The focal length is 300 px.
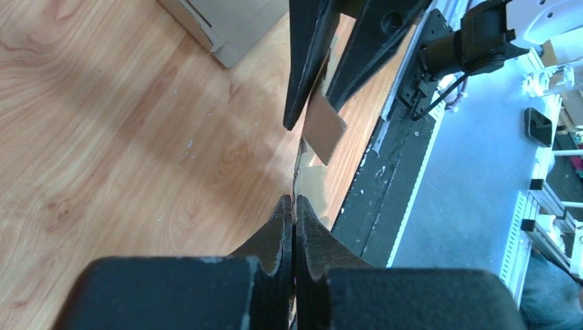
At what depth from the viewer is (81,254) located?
0.254 m

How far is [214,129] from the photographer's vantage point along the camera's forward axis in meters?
0.318

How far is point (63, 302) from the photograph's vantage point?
247mm

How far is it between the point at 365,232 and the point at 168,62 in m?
0.329

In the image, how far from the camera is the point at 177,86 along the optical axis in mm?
299

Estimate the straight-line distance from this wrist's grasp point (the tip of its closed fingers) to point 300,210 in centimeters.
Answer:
2.7

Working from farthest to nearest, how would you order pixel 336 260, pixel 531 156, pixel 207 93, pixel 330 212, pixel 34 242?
1. pixel 531 156
2. pixel 330 212
3. pixel 207 93
4. pixel 34 242
5. pixel 336 260

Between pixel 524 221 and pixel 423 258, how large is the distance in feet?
1.241

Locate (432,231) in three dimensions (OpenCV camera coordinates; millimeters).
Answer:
(235, 110, 511)

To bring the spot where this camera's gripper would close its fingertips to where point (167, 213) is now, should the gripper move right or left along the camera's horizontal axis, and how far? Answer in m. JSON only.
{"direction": "left", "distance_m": 0.126}

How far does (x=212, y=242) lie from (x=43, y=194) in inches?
5.91

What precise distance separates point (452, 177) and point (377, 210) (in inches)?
8.05

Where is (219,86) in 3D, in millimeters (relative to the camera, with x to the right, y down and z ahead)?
(-84, -88, 322)

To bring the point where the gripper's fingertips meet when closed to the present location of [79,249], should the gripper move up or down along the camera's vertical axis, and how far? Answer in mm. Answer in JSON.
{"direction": "down", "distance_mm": 53}

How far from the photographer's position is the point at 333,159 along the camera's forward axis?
404mm

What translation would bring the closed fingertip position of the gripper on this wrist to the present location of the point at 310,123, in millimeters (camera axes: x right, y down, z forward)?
(9, -41, 7)

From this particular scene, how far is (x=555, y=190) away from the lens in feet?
2.662

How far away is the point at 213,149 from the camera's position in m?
0.317

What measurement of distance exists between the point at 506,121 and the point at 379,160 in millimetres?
423

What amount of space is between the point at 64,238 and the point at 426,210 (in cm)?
48.9

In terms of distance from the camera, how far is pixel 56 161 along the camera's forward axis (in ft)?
0.808

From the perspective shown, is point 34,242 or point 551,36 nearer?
point 34,242

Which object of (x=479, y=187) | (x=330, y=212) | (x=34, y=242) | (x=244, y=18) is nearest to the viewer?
(x=34, y=242)

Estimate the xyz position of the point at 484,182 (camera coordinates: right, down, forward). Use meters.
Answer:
(0.387, 0.030, 0.609)

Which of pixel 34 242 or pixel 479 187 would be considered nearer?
pixel 34 242

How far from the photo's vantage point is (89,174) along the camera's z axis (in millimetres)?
258
